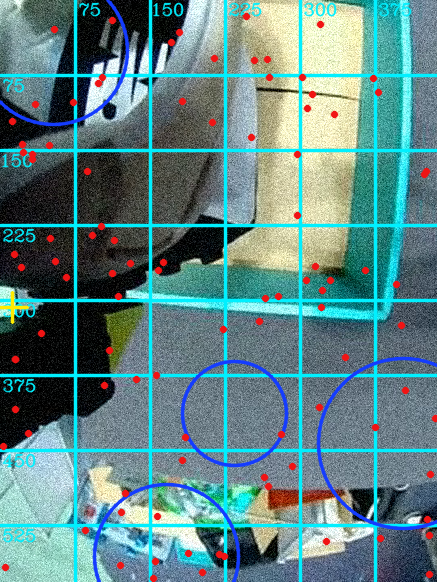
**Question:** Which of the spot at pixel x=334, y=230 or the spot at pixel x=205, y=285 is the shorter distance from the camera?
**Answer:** The spot at pixel x=205, y=285.

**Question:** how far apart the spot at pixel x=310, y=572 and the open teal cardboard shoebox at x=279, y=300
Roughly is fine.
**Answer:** Approx. 84 inches.

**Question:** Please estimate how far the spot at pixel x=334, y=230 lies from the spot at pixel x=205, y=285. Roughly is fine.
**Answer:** Approx. 7 inches.

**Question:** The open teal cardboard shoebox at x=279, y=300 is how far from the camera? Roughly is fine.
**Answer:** Approx. 11 inches.

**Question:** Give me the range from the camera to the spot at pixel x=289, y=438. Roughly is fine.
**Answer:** Approx. 18 inches.

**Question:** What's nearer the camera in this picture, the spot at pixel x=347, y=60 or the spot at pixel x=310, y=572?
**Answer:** The spot at pixel x=347, y=60.

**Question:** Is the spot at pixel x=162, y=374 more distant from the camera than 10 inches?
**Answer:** Yes.

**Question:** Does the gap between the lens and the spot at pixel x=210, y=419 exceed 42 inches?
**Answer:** No.

